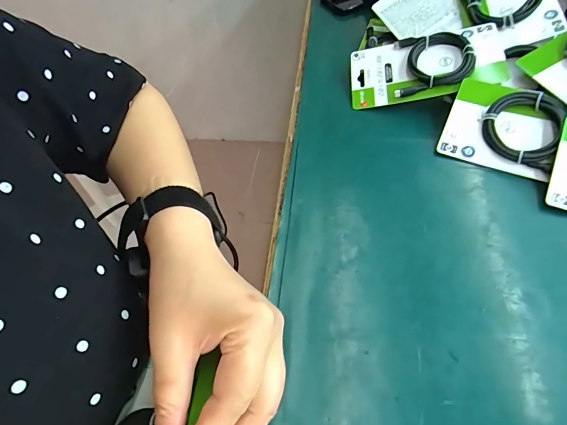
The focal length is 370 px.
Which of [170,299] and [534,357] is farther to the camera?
[534,357]

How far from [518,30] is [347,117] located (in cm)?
23.6

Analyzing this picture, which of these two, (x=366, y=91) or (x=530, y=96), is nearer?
(x=530, y=96)

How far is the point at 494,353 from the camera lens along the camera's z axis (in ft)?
0.927

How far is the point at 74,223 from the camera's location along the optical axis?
8.33 inches

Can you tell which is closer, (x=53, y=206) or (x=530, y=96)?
(x=53, y=206)

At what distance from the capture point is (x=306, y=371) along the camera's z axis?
28.4 cm

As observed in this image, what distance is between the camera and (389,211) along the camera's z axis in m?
0.371

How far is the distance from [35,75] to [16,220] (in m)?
0.101

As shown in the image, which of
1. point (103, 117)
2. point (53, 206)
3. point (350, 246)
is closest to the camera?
point (53, 206)

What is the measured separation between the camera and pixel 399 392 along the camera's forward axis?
0.270 m

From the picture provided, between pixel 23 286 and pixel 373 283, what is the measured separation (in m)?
0.254

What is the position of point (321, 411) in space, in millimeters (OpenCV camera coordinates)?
(28, 145, 265)

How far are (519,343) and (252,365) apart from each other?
22.8cm

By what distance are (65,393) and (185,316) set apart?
0.068 metres

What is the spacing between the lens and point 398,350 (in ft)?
0.952

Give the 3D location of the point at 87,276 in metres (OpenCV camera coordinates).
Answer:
(-0.110, 0.036, 0.205)

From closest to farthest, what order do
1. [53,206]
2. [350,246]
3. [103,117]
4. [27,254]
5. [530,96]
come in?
1. [27,254]
2. [53,206]
3. [103,117]
4. [350,246]
5. [530,96]

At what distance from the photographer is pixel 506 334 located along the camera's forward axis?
0.290 m

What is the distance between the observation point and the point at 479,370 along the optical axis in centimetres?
27.7

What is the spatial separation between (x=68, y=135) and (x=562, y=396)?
39.9 cm

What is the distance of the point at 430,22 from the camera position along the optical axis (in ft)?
1.761

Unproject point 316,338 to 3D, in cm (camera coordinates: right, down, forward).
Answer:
(2.7, 10.3, 30.0)
